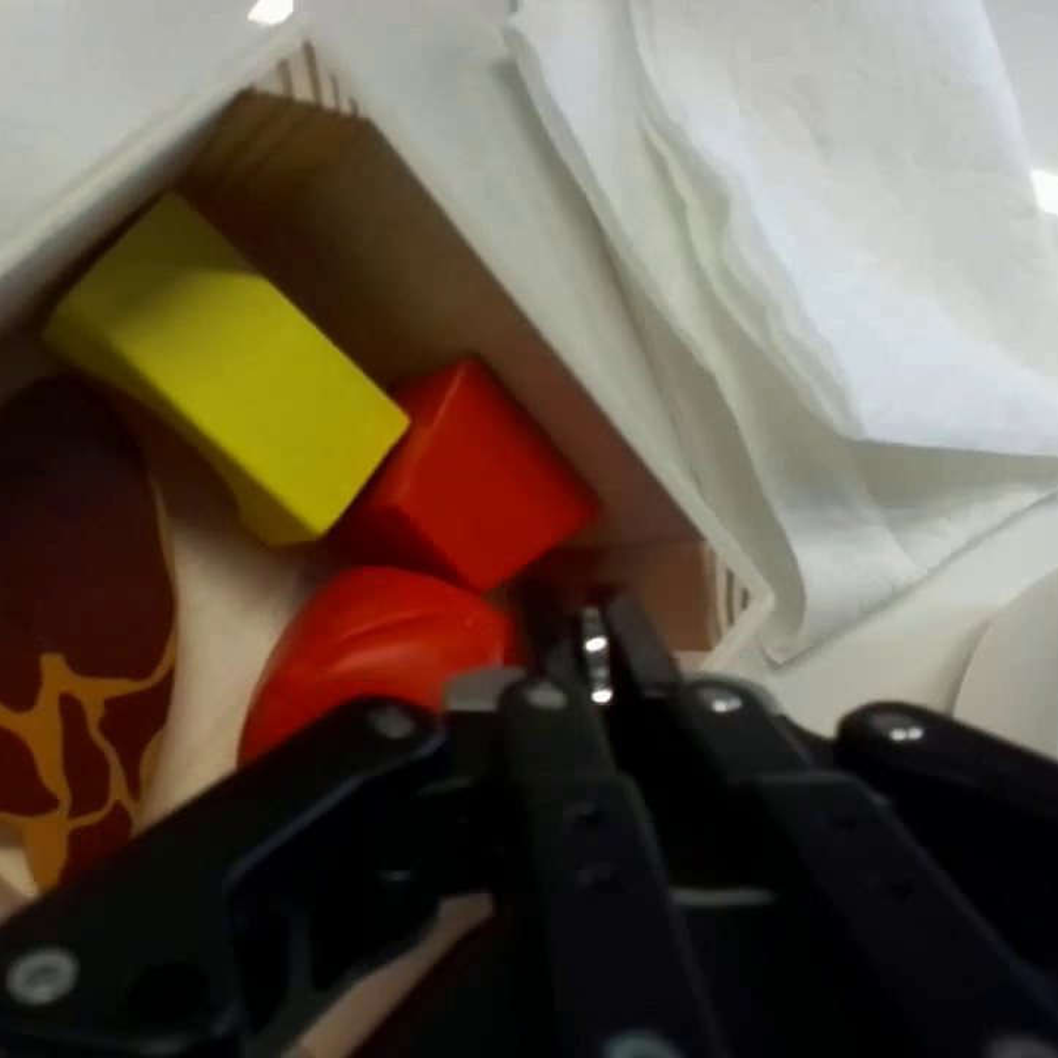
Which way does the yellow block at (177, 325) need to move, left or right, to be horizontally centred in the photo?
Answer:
Right
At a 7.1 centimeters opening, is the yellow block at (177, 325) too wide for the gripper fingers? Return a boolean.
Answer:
False
